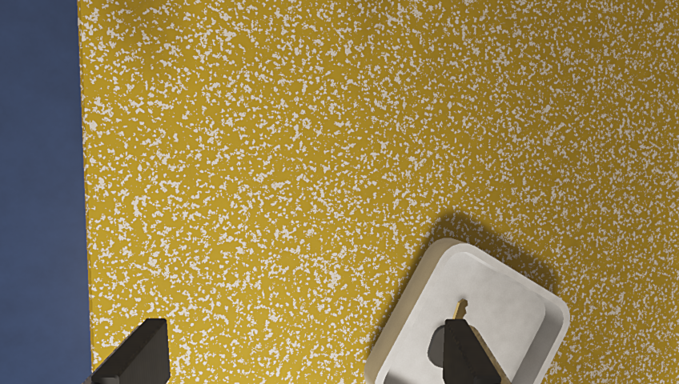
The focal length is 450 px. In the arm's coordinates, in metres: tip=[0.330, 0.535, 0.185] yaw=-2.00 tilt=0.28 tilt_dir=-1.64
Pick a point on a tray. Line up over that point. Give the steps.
Tray: at (491, 309)
Spot straight below the gripper: (262, 258)
Error right in the picture ≈ 0.147 m
Error up in the picture ≈ -0.042 m
Picture right, in the arm's axes = (cos(yaw), sin(yaw)) = (cos(-2.00), sin(-2.00)) = (-0.416, -0.909)
Picture up, in the arm's axes = (-sin(yaw), cos(yaw)) = (0.909, -0.416)
Move = error right × picture right + error up × picture up = 0.147 × (-0.416, -0.909) + (-0.042) × (0.909, -0.416) = (-0.099, -0.116) m
New position = tip + move = (0.330, 0.535) + (-0.099, -0.116) = (0.231, 0.419) m
Distance to move = √((-0.099)² + (-0.116)²) = 0.153 m
Lined up to begin with (within 0.02 m)? 0.153 ≥ 0.02, so no
